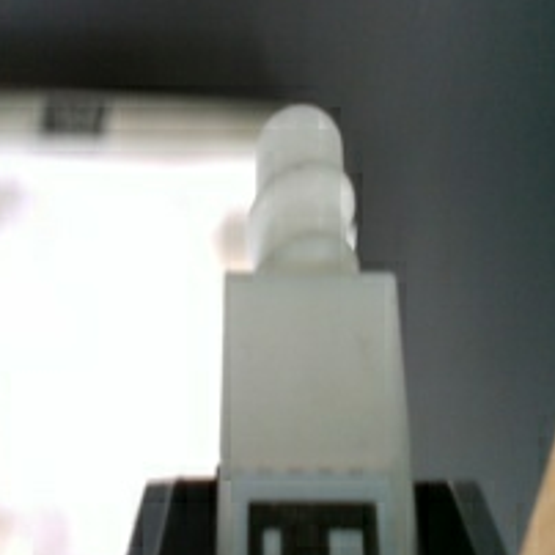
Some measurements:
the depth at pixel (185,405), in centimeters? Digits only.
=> 20.2
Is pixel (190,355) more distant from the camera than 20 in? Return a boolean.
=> false
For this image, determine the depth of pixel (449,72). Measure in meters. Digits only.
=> 0.185
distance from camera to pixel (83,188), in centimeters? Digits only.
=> 17.1
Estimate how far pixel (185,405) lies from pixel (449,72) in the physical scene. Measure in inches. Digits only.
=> 5.6
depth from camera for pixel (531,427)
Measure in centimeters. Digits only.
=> 25.1
